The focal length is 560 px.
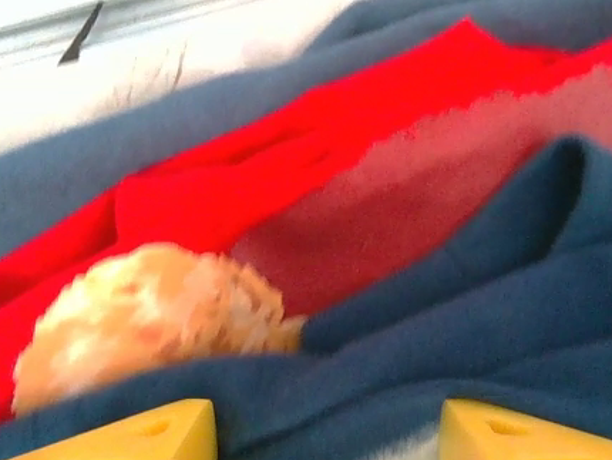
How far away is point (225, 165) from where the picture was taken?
109 millimetres

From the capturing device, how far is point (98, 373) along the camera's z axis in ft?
0.306

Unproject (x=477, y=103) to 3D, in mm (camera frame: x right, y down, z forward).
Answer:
(32, -24, 102)

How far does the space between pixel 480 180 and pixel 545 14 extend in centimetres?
4.9

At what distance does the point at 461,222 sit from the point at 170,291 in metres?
0.056

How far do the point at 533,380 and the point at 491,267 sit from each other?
0.024 metres

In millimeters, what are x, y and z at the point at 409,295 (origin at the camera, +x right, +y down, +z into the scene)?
(20, 12, 107)

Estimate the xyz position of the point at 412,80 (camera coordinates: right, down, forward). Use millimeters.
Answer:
(21, -29, 107)

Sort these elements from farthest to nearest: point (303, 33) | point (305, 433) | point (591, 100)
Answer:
point (303, 33)
point (591, 100)
point (305, 433)

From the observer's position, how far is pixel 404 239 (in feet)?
0.354

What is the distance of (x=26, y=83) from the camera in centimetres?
12.9

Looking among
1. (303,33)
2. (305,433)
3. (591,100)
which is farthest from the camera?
(303,33)

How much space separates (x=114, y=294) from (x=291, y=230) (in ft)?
0.107

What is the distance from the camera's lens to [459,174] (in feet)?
0.341

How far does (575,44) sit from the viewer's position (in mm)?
126

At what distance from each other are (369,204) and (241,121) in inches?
1.27

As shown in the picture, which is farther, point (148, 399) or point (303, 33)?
point (303, 33)

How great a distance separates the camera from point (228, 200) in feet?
0.337

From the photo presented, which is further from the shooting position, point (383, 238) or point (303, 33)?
point (303, 33)

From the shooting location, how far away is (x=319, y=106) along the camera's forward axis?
0.357ft

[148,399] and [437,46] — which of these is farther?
[437,46]

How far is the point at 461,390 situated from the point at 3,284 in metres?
0.082

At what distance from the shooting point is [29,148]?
111mm
